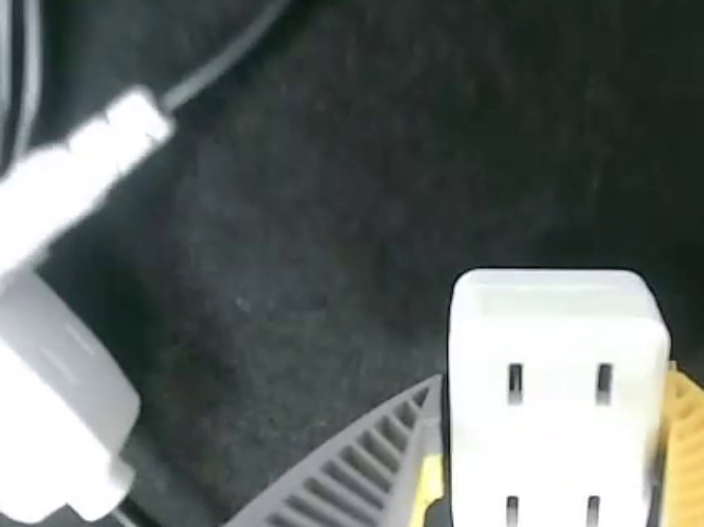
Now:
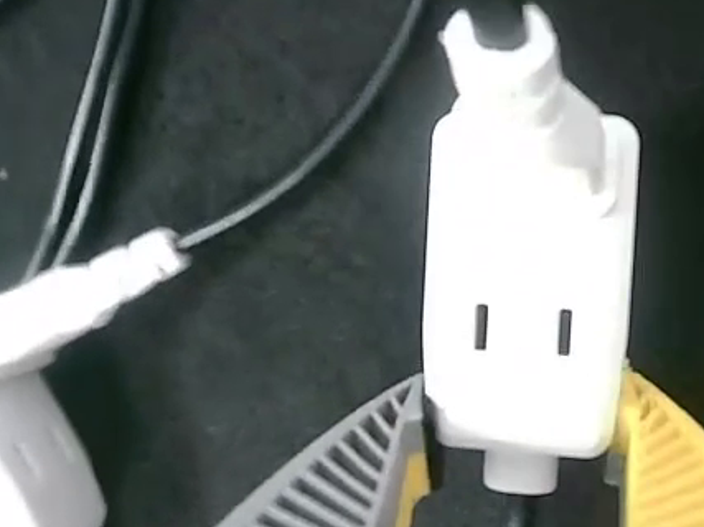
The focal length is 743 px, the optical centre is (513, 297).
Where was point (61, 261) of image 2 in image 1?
[25, 143]
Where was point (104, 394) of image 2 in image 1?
[111, 280]
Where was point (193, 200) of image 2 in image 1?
[163, 51]
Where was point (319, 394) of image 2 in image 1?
[348, 252]
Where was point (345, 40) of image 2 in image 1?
out of view
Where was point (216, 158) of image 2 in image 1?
out of view
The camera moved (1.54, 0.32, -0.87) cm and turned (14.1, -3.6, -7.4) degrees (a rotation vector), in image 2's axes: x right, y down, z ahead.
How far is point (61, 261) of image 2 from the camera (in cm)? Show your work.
Match in image 1: (25, 143)
Lens distortion: small
Corrected for the turn = (25, 143) rotated by (-14.1, 3.6, 7.4) degrees = (113, 275)
Shift in x = 113 - 61 = 52 px
Pixels from centre = 113 - 513 = -400 px
Depth = (focal length * move right - pixels from centre * move ahead) / shift = (743 * 1.54 - (-400) * (-0.87)) / 52 = (1144.22 - 348) / 52 = 796.22 / 52 = 15.3 cm
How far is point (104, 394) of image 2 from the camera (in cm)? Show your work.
Match in image 1: (111, 280)
Lens distortion: small
Corrected for the turn = (111, 280) rotated by (-14.1, 3.6, 7.4) degrees = (157, 414)
Shift in x = 157 - 104 = 53 px
Pixels from centre = 157 - 513 = -356 px
Depth = (focal length * move right - pixels from centre * move ahead) / shift = (743 * 1.54 - (-356) * (-0.87)) / 53 = (1144.22 - 309.72) / 53 = 834.5 / 53 = 15.7 cm
